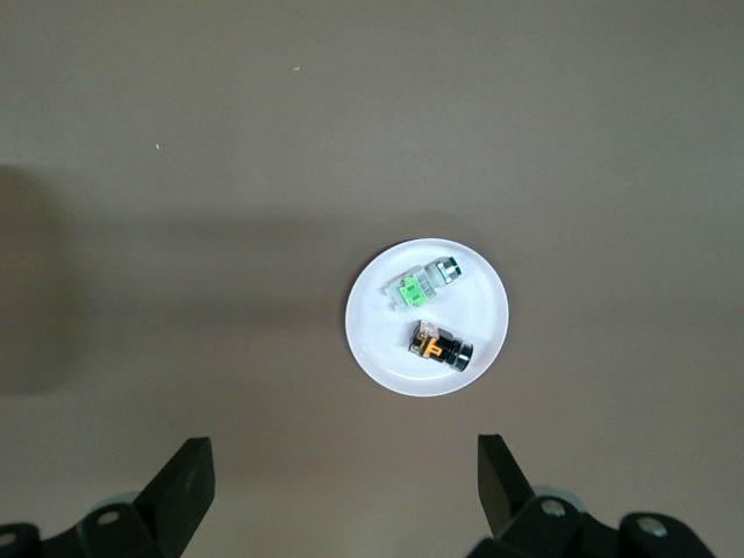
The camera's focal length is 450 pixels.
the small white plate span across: 7.2 in
